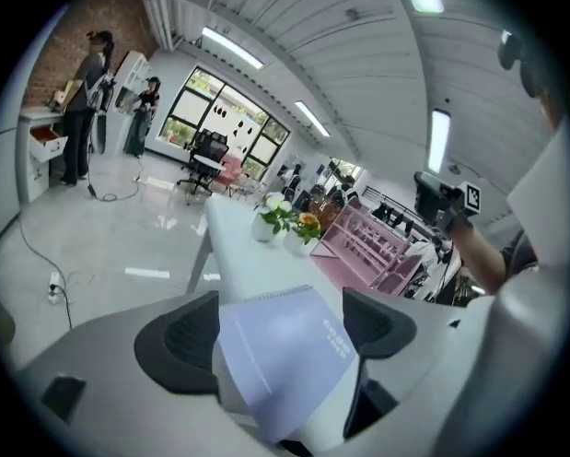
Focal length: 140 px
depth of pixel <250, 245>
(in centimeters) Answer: I'd say 35.2 cm.
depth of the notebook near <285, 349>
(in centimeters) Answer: I'd say 15.7 cm.
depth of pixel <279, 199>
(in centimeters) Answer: I'd say 36.0 cm.
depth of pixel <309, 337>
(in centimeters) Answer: I'd say 19.2 cm.
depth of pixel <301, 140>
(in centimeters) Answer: I'd say 458.4 cm.
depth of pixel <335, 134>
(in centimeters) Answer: I'd say 334.7 cm.
